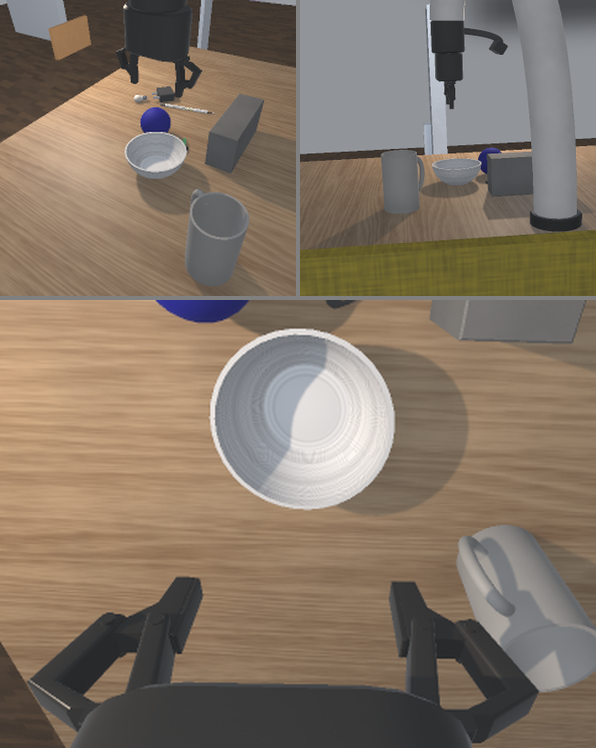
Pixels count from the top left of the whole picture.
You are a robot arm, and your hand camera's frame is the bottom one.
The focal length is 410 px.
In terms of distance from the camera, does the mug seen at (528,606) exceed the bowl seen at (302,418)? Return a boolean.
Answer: false
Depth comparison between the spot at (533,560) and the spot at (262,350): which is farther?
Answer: The spot at (533,560) is the farther one.
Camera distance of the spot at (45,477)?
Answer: Its depth is about 35.0 centimeters.
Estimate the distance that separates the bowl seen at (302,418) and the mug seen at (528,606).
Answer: The distance is about 20.1 centimeters.
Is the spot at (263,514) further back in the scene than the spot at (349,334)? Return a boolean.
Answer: true
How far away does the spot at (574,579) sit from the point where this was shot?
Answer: 35.7 centimeters or so.
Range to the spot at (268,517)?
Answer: 35.1 centimeters, roughly.
